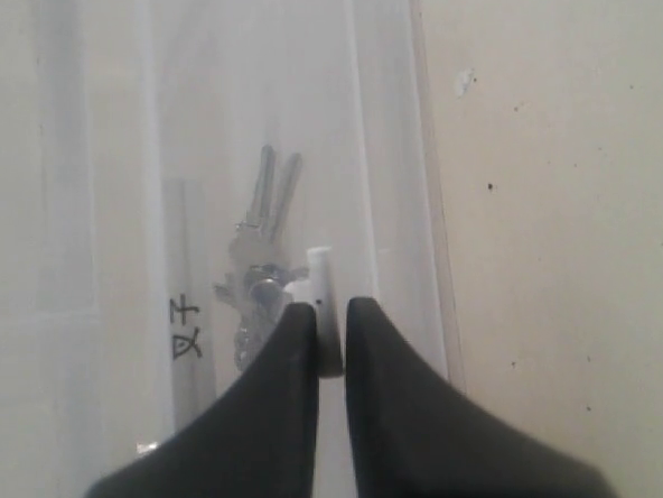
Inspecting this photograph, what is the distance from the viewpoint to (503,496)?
5.0cm

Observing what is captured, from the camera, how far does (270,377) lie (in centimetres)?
8.8

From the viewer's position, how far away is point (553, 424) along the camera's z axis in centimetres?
19.0

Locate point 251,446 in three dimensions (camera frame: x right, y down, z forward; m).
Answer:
(-0.010, 0.024, 0.067)

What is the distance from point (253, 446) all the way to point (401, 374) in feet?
0.095

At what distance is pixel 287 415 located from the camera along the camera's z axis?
77 millimetres

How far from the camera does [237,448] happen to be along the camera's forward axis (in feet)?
0.219

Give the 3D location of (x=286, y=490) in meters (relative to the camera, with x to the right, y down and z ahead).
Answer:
(-0.005, 0.028, 0.066)

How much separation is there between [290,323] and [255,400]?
3.2 cm

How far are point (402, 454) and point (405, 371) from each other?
0.083ft

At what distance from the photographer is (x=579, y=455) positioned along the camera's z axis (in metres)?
0.181

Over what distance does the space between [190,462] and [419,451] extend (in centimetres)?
2.6

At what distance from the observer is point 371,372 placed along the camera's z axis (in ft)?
0.291

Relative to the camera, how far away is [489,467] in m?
0.058

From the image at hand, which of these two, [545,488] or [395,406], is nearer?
[545,488]

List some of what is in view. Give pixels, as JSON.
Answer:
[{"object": "small white tab handle", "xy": [320, 286]}, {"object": "keys", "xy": [258, 275]}]
